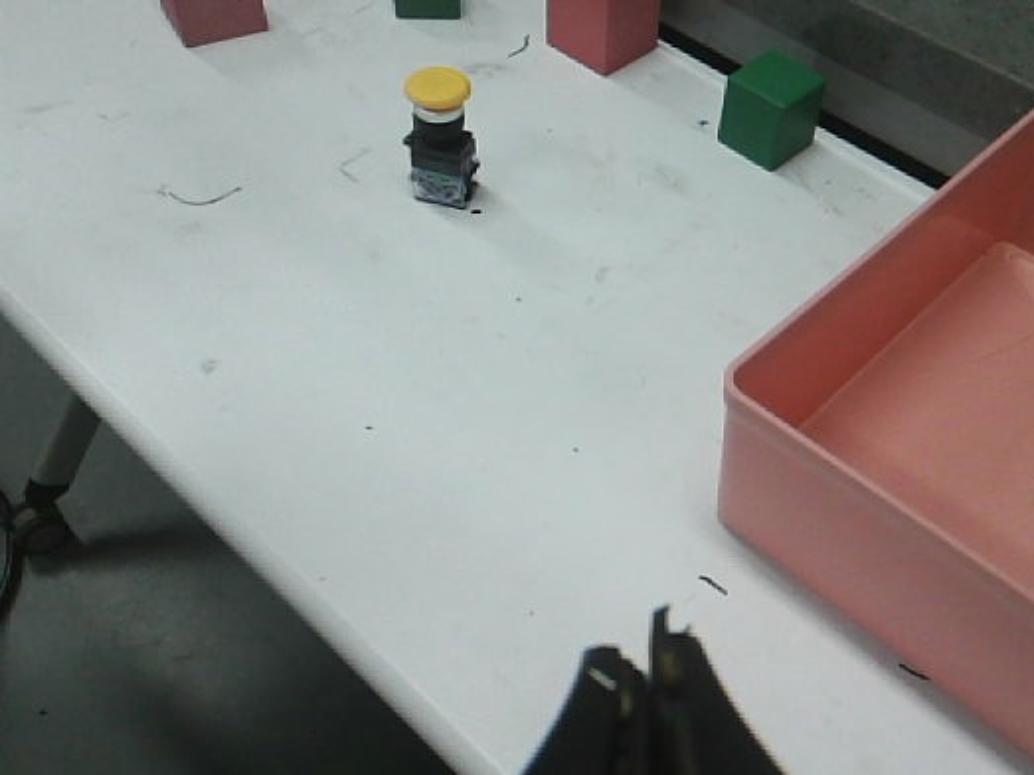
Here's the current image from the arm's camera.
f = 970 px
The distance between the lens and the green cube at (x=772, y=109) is 0.62 meters.
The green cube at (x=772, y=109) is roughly 0.07 meters across.
